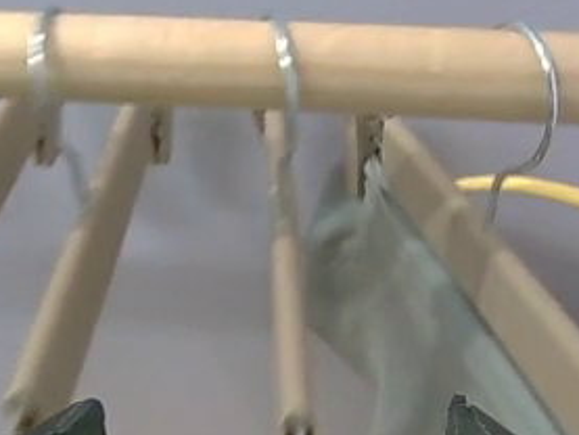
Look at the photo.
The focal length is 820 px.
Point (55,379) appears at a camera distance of 10.0 in.
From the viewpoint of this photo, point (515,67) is 9.8 in away.
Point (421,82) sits 10.1 in from the camera.
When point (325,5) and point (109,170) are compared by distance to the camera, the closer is point (109,170).
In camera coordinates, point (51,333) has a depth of 10.2 in.
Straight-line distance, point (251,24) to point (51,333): 4.5 in.
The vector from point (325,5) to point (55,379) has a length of 10.1 in.
